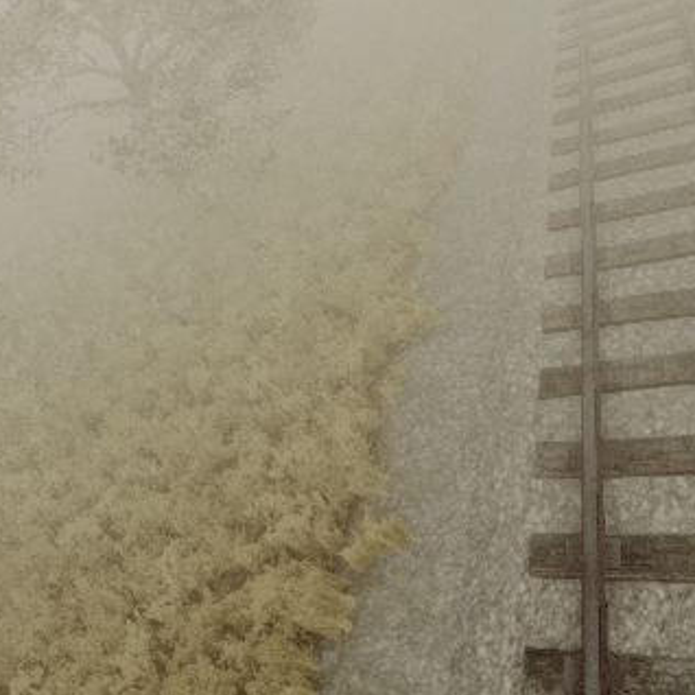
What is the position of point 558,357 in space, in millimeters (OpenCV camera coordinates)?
(2154, 151, 7670)

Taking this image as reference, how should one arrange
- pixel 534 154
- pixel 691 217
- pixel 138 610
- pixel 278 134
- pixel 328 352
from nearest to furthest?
pixel 138 610 < pixel 691 217 < pixel 328 352 < pixel 534 154 < pixel 278 134

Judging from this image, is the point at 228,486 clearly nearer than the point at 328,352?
Yes

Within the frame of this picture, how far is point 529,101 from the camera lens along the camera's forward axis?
13.1 meters

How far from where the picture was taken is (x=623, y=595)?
17.6 feet

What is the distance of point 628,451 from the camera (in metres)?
6.37

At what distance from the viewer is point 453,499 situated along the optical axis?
22.3 feet

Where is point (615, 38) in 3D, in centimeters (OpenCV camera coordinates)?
(465, -541, 1378)

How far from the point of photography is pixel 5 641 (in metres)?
7.29

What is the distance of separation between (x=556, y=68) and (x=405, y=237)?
446cm

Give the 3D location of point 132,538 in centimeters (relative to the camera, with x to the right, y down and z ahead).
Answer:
(-256, 228, 785)

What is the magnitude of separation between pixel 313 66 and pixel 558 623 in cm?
1856

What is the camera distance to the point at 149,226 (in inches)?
610

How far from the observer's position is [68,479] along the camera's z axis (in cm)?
953

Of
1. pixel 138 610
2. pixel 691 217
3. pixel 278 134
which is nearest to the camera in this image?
pixel 138 610

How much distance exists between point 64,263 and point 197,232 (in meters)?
3.51

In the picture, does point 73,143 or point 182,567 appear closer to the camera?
point 182,567

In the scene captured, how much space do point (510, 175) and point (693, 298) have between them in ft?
14.7

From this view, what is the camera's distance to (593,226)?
9.21m

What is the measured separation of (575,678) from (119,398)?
828 cm

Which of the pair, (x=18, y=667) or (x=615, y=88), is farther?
(x=615, y=88)

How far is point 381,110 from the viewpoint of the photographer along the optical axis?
16045 mm

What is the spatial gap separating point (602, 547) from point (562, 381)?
2038 millimetres
